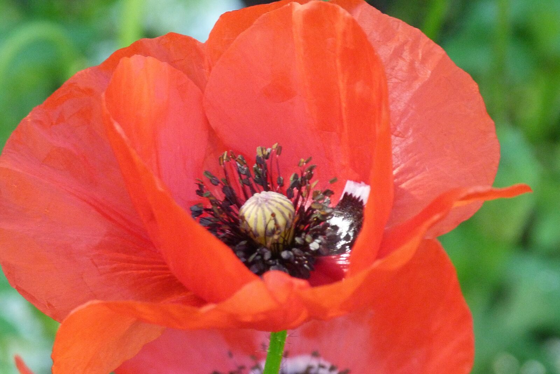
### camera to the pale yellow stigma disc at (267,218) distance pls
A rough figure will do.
About 0.19 metres.

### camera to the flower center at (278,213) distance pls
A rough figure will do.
About 0.19 metres.

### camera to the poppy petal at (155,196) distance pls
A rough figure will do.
About 0.16 metres.

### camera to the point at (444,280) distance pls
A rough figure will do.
About 0.16 metres.

